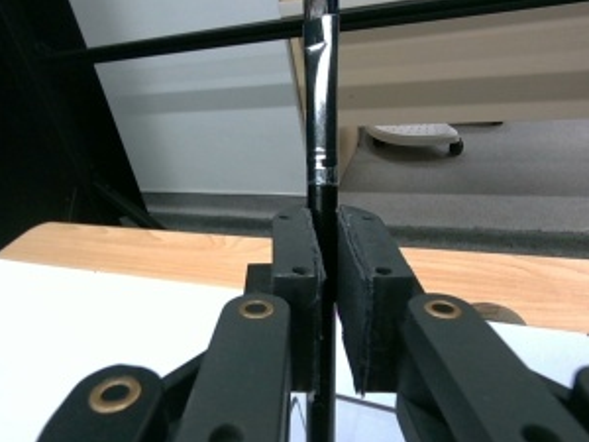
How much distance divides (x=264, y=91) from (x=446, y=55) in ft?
1.815

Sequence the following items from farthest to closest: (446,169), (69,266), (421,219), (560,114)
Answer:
(446,169)
(421,219)
(560,114)
(69,266)

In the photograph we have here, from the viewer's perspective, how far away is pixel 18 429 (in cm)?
27.3

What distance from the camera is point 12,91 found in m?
1.290

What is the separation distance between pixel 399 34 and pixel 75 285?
42.17 inches

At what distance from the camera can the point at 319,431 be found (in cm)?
9.5

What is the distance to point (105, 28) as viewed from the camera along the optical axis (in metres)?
1.330

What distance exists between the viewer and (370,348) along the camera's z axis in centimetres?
7.9

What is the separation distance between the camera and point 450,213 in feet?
4.685

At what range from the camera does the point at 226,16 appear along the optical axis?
1.206m

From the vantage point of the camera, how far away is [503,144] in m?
1.751

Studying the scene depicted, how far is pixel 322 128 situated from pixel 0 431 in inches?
12.17

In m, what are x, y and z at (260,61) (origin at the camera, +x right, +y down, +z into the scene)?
(-0.106, -0.493, 1.313)

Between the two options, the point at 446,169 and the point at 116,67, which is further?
the point at 446,169

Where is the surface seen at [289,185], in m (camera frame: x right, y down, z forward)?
(-0.018, -0.128, 1.548)

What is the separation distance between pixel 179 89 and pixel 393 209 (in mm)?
852

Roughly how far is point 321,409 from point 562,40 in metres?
1.253

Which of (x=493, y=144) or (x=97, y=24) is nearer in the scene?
(x=97, y=24)

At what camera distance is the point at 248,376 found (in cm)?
5.5

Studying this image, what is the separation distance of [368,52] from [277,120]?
36.4 centimetres

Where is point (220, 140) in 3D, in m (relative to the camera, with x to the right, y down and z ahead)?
(-0.264, -0.289, 1.524)

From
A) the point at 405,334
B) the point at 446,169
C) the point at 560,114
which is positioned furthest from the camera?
the point at 446,169

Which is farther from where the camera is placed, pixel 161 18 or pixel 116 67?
pixel 116 67
